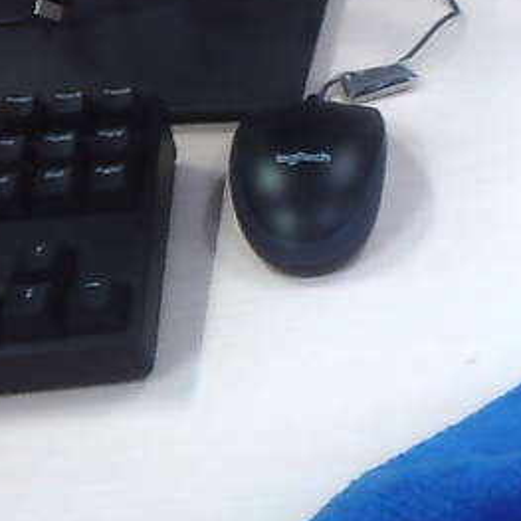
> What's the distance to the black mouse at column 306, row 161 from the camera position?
Approx. 33.0 centimetres.
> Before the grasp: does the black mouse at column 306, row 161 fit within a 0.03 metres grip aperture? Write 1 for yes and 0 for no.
0
